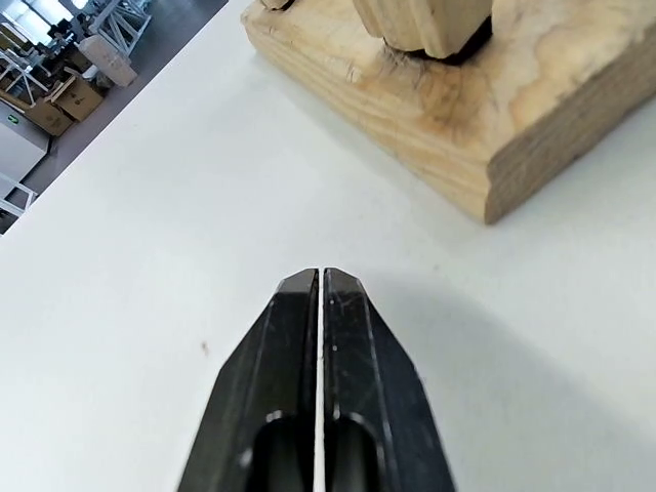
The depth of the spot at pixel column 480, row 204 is 9.5 centimetres.
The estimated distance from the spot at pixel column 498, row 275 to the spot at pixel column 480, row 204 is 2.2 centimetres.
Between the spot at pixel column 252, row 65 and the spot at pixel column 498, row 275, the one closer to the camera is the spot at pixel column 498, row 275.
